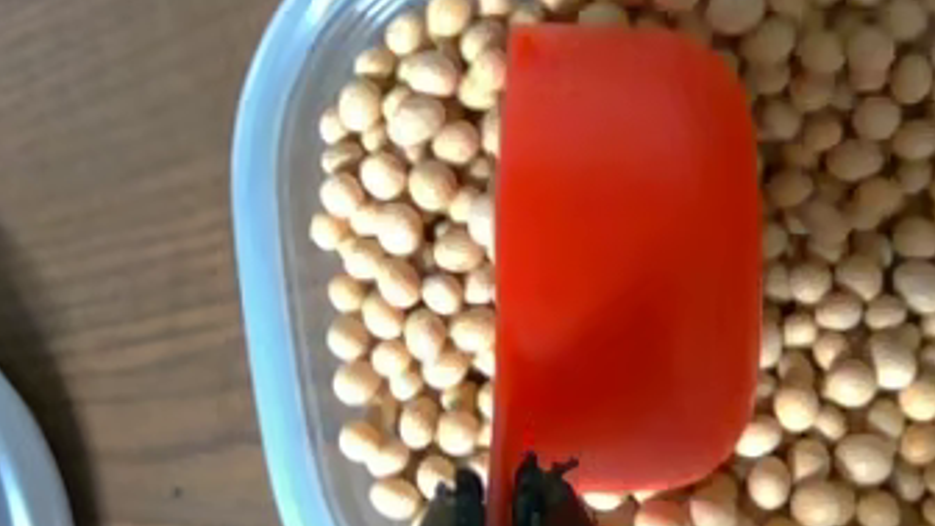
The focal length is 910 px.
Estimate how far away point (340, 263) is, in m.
0.14
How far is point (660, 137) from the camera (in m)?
0.11
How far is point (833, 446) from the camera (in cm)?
13.1
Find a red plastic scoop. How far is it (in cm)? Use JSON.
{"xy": [630, 207], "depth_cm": 10.8}
